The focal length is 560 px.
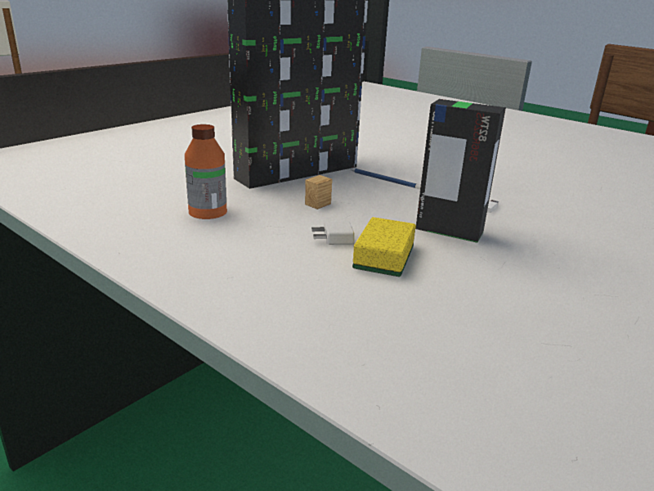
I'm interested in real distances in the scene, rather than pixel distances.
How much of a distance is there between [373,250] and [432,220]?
14.7 cm

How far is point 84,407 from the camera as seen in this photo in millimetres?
1336

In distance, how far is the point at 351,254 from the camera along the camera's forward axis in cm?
69.3

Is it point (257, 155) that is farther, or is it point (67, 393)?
point (67, 393)

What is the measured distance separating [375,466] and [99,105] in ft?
3.19

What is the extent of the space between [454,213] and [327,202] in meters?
0.19

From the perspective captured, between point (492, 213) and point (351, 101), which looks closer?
point (492, 213)

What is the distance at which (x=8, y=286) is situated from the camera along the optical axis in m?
1.10

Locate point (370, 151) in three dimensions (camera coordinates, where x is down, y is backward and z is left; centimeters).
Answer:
(-18.1, -108.5, -8.5)

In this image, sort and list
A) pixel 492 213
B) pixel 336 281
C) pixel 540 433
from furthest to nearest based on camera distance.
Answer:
pixel 492 213
pixel 336 281
pixel 540 433

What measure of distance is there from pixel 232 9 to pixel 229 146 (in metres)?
0.33

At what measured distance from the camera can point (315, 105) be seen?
894 millimetres

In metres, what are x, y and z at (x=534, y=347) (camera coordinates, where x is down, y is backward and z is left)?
(0.097, -0.534, -0.197)

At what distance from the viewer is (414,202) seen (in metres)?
0.86

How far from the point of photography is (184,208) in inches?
31.51

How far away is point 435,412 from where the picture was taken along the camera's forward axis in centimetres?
45.0

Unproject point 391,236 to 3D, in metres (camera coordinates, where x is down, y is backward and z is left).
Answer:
(-0.011, -0.670, -0.077)

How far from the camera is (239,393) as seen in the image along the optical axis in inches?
59.02

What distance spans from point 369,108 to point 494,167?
29.83 inches

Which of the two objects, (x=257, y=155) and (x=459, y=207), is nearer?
(x=459, y=207)

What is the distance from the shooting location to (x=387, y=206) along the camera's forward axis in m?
0.84

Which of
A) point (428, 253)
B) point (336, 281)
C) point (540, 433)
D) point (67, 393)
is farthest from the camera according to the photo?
point (67, 393)

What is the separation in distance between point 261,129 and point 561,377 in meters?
0.55
